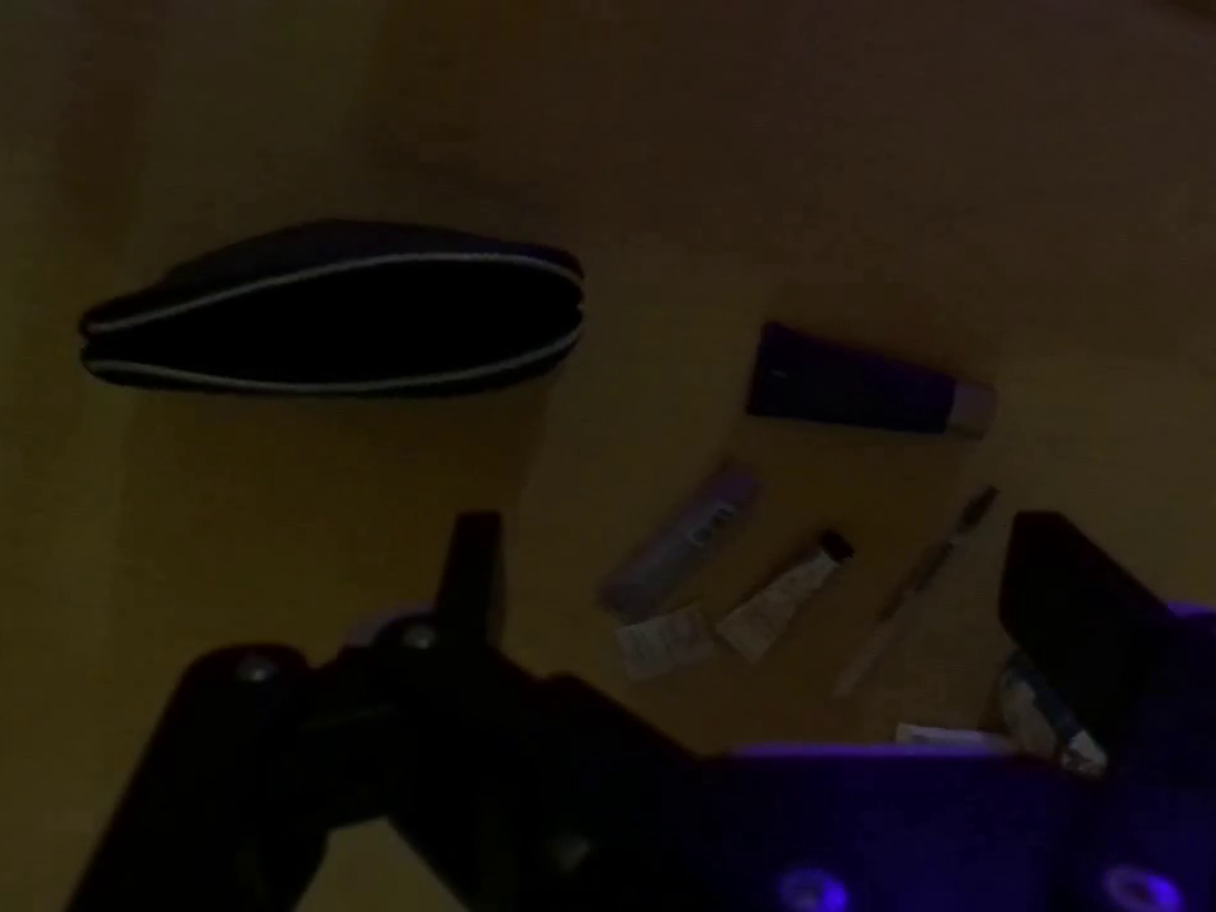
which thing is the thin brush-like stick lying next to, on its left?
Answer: the thin brush-like stick is next to a small pale tube with a black cap.
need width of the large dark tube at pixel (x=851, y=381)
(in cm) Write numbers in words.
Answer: Four centimetres
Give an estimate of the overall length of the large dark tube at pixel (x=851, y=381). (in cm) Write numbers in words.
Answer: Twelve centimetres
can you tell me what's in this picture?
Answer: it's a dim view past a dark gripper of an open dark zip pouch and some small items like tubes, a thin brush-like stick and little packets on a flat surface.
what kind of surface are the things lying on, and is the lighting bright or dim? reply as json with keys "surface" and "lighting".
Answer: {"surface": "flat, plain, brownish-yellow surface", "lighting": "dim"}
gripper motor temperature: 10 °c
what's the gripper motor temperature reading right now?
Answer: the gripper motor temperature is 10 °c.
